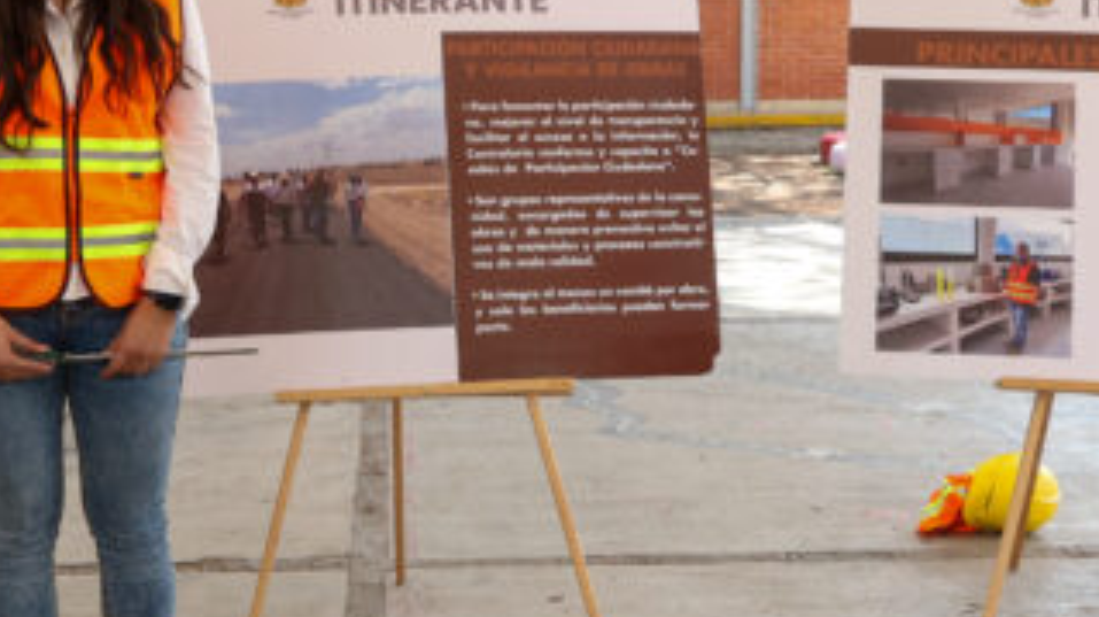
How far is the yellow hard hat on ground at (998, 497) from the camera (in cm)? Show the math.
Endpoints: (964, 494), (1061, 493)
Real size ≈ 24.5 cm
Apparent size = √((1061 − 964)² + (494 − 493)²) = 97 px
Focal length ≈ 2390 px
Depth = focal length × real size / apparent size = 2390 × 24.5 / 97 = 603.7 cm
